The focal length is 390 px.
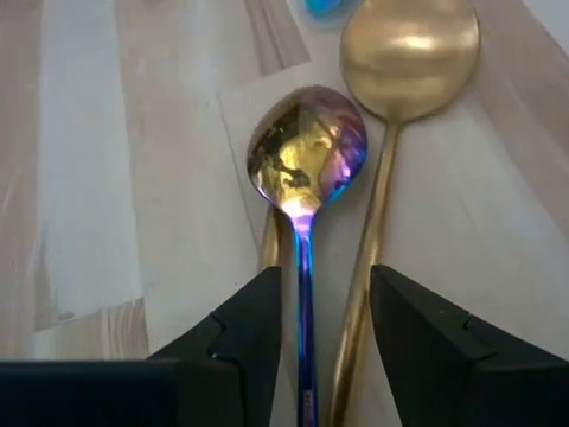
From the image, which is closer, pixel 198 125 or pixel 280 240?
pixel 280 240

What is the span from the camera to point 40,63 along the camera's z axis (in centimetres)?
17.4

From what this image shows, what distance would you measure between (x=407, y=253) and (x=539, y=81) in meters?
0.076

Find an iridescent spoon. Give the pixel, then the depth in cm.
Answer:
[305, 155], 11.7 cm

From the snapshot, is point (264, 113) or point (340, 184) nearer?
point (340, 184)

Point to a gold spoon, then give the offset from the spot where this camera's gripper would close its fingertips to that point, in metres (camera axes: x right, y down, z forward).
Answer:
(407, 49), offset (0.028, -0.075, 0.019)

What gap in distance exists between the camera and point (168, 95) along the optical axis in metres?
0.153

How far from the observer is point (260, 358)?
7.0 cm

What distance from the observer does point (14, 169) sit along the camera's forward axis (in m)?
0.152

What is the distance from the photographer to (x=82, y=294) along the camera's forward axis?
0.126 metres

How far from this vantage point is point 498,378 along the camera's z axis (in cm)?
5.0

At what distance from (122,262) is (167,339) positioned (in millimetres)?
31

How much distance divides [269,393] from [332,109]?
8.3cm

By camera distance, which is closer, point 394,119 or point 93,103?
point 394,119

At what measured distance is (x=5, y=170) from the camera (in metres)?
0.153

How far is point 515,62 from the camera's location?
0.426ft

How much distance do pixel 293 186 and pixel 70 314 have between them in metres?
0.082

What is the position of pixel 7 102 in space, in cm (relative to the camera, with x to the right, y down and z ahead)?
(-11.9, -4.8, 16.8)

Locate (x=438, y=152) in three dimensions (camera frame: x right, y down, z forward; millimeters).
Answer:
(50, -20, 122)
